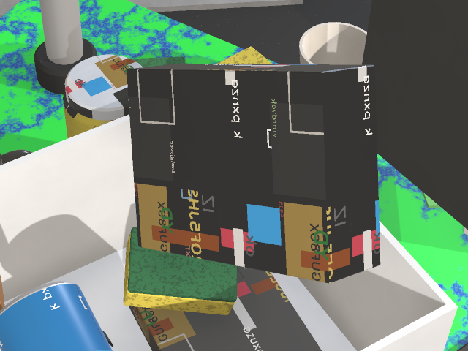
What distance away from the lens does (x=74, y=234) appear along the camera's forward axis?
3.139 ft

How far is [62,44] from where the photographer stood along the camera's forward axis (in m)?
1.121

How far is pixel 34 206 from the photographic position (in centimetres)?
90.2

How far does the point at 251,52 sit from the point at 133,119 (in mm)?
330

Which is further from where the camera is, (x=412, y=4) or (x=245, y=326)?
(x=245, y=326)

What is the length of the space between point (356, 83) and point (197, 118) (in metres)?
0.134

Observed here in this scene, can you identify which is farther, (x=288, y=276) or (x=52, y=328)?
(x=288, y=276)

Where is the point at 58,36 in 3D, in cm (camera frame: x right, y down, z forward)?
(-18.6, -14.7, 111.3)

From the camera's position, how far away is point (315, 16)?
108.58 inches

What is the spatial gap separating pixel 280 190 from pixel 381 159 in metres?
0.369

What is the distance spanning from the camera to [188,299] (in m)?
0.901

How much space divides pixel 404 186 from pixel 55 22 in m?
0.402

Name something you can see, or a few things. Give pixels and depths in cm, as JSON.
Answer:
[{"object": "sponge", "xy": [177, 281], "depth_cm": 89.9}]

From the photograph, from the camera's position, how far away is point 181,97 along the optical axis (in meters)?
0.820

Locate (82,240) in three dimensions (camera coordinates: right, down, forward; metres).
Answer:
(-0.140, 0.060, 0.970)

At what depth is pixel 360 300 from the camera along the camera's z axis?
896 millimetres

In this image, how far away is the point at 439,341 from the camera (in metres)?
0.801

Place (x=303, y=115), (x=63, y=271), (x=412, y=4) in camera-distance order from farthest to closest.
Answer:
(x=63, y=271), (x=412, y=4), (x=303, y=115)
